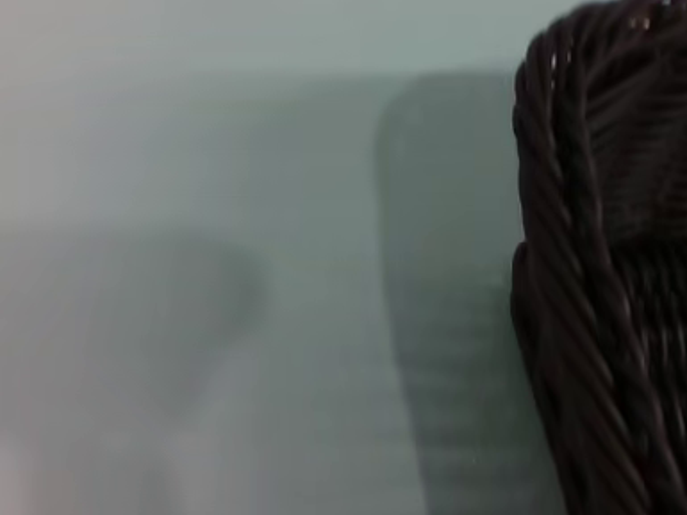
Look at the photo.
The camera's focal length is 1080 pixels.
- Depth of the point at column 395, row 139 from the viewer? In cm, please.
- Close to 34.6 centimeters.
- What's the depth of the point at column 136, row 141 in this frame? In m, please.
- It's 0.322 meters away.
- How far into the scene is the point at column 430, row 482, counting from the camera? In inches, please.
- The camera is 12.0 inches from the point at column 430, row 482.
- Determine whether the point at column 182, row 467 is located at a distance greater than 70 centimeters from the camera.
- Nope
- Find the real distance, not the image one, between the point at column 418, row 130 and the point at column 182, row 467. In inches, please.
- The distance is about 5.2 inches.
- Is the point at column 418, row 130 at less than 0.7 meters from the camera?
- Yep
